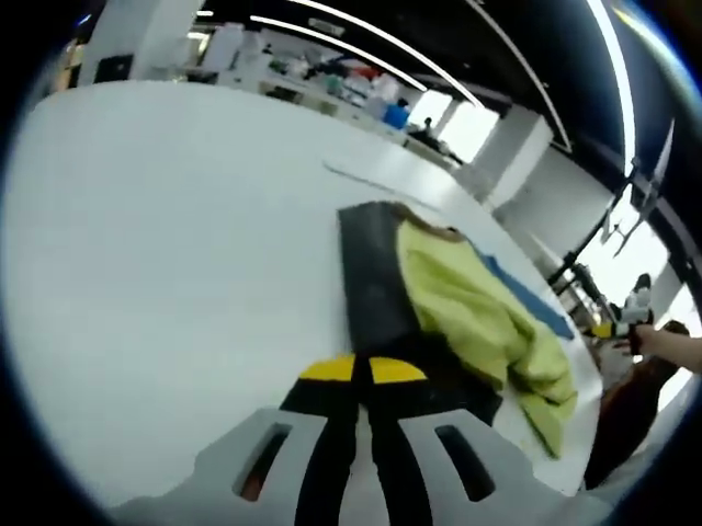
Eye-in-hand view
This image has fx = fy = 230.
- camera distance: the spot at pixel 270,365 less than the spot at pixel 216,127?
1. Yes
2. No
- 1.
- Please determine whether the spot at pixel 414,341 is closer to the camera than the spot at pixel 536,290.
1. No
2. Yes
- 2.
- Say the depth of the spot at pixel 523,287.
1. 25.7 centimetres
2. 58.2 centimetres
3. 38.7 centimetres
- 3.
